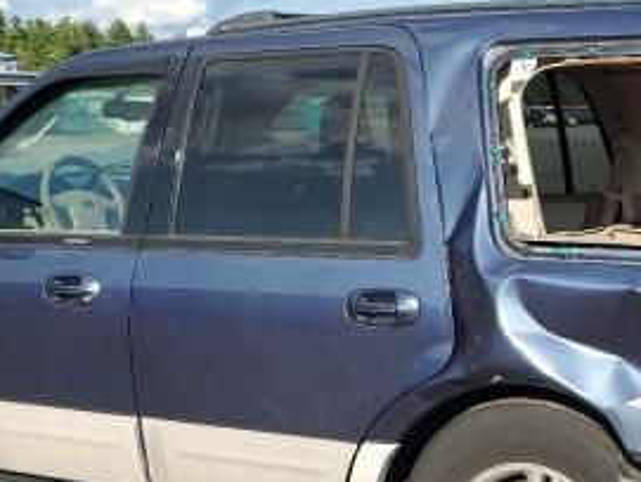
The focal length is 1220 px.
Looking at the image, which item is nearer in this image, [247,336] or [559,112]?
[247,336]

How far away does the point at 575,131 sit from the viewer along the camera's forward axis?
4968 mm

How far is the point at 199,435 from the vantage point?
3.94m

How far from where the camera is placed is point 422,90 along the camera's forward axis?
366 cm

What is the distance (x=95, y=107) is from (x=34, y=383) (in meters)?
1.01

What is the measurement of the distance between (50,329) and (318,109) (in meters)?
1.21

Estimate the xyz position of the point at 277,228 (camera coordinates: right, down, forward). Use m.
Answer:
(-0.13, -0.04, 3.85)

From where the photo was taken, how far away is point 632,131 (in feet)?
16.6

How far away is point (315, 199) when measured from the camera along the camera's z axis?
380 centimetres

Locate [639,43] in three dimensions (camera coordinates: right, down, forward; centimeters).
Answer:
(88, -55, 337)

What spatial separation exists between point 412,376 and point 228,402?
67 centimetres

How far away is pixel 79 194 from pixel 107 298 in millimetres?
577

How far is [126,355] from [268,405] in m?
0.56

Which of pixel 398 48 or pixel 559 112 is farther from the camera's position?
pixel 559 112

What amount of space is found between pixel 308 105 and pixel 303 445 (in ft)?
3.51

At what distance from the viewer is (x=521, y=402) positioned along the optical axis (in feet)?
11.2

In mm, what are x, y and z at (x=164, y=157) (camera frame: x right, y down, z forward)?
(-518, -277, 4136)

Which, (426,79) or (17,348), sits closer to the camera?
(426,79)

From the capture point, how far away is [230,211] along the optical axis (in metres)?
3.97

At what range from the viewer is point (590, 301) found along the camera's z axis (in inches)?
129

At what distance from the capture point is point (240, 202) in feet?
13.0
